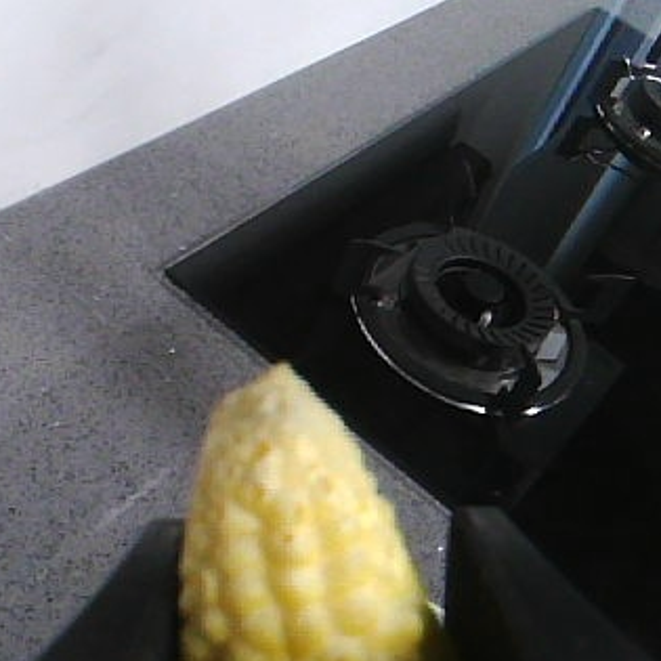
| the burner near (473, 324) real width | 17.9 cm |
